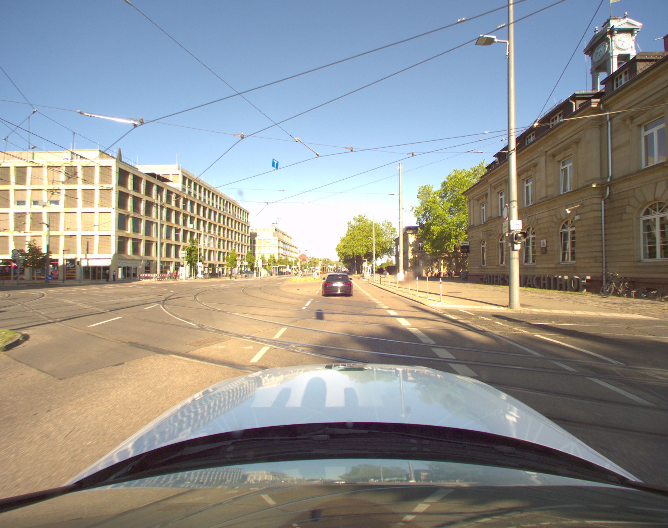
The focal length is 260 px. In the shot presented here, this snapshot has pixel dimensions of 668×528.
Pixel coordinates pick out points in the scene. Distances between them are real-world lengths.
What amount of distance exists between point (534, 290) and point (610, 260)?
382 centimetres

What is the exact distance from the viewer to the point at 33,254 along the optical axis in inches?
1476

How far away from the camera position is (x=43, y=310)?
36.2 feet

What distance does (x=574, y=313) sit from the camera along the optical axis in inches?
325

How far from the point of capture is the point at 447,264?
5582 centimetres

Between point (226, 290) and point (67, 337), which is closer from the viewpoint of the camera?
point (67, 337)

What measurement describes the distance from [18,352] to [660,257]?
22.0 m

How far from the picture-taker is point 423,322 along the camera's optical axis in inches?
284

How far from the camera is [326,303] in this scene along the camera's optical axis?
1195cm

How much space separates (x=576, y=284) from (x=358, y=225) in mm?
64309

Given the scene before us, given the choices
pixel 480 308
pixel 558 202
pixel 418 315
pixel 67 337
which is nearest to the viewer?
pixel 67 337

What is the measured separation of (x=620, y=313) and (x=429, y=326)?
6.98 m

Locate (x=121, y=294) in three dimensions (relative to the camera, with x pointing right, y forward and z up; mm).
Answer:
(-14622, 18344, -2094)

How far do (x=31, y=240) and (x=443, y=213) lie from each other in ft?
226

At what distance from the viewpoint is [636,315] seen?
7.74 metres

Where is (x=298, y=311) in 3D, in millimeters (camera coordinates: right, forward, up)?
(-1315, 9550, -1731)

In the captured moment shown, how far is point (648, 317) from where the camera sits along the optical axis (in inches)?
294

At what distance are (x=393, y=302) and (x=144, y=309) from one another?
34.7 feet

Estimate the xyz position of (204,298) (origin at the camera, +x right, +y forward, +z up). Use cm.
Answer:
(-741, 1503, -194)

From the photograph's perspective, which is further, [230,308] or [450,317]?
[230,308]

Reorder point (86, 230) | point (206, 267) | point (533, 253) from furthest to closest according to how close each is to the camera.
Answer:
point (206, 267)
point (86, 230)
point (533, 253)

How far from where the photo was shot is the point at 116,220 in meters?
43.2

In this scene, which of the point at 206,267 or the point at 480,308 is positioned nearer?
the point at 480,308
